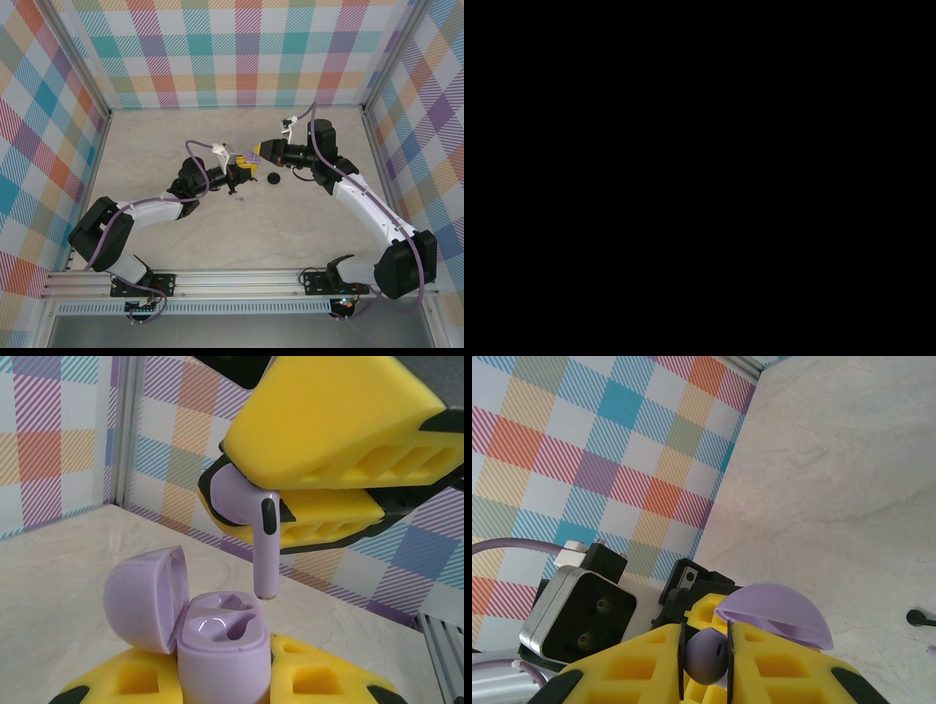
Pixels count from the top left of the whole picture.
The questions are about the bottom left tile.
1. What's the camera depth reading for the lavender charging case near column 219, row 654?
5.6 cm
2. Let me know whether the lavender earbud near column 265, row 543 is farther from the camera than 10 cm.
No
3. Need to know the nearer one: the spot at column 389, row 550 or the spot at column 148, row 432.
The spot at column 389, row 550
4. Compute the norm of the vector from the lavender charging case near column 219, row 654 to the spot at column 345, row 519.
6.2 cm
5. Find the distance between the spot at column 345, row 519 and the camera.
9.8 cm
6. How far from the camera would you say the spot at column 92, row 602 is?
43.0 cm
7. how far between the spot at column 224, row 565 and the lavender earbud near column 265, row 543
54.4 cm
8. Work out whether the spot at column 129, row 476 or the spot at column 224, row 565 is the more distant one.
The spot at column 129, row 476
